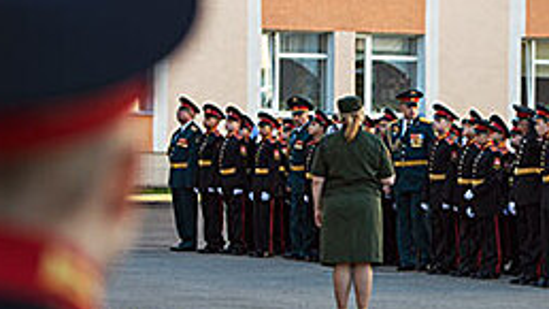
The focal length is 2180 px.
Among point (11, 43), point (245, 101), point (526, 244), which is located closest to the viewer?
point (11, 43)

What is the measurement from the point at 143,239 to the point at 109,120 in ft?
90.3

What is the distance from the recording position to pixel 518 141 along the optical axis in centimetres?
2298

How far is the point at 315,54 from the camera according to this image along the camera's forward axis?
40724mm

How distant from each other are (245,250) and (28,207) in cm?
2506

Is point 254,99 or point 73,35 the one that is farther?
point 254,99

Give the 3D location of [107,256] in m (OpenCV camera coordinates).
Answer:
(-0.17, 0.11, 2.29)

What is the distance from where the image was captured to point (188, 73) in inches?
1532

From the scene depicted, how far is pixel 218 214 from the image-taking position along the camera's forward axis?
27.7 metres

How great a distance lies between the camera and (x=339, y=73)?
4048 cm

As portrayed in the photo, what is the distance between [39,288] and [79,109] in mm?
181

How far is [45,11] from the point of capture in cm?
213

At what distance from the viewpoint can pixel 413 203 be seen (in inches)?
973

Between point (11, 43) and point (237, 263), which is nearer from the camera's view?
point (11, 43)

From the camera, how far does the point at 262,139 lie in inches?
1078

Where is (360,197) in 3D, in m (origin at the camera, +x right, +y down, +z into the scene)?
(0.67, 0.33, 16.84)

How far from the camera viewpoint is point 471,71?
41.9 meters

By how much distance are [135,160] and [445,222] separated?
21.7m

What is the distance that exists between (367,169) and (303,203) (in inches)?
358

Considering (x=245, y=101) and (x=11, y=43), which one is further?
(x=245, y=101)

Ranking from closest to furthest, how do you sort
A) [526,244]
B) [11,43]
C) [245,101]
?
[11,43] → [526,244] → [245,101]

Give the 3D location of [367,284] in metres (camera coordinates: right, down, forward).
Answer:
(0.71, 1.00, 16.80)

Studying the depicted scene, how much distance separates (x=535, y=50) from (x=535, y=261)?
20.8m
